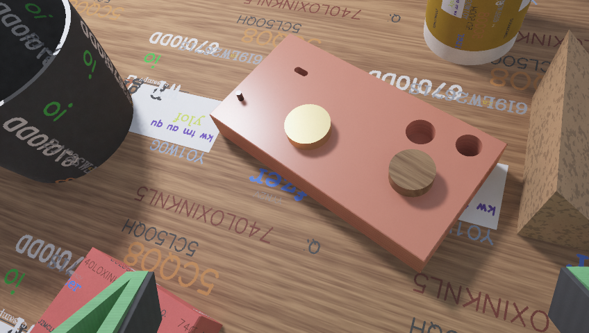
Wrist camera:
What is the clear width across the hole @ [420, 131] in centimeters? Around 1.8 cm
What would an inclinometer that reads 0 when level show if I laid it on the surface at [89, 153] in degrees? Around 83 deg
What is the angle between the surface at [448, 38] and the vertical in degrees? Around 0 deg
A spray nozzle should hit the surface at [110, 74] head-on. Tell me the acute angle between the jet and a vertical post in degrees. Around 85 deg
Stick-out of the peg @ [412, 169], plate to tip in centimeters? Around 1.0 cm
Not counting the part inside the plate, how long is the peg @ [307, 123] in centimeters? Around 0.8 cm
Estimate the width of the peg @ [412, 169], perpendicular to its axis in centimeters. Around 2.6 cm
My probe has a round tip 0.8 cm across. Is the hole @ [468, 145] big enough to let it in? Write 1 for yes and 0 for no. 1
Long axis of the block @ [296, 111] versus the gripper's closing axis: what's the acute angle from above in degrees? Around 41 deg
